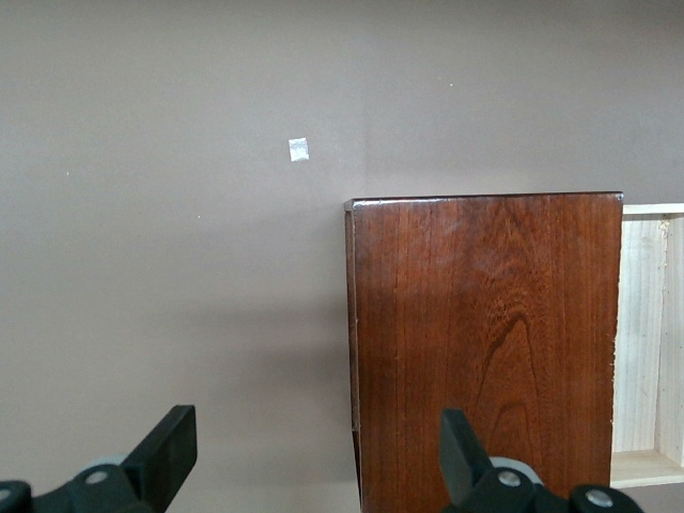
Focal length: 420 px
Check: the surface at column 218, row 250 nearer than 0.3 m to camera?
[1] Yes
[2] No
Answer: [2] No
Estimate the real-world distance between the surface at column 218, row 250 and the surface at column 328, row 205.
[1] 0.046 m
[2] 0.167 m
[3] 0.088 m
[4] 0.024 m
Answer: [2] 0.167 m
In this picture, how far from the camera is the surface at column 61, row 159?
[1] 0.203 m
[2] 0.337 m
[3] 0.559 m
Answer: [3] 0.559 m
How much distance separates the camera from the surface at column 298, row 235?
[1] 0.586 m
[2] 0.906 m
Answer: [1] 0.586 m
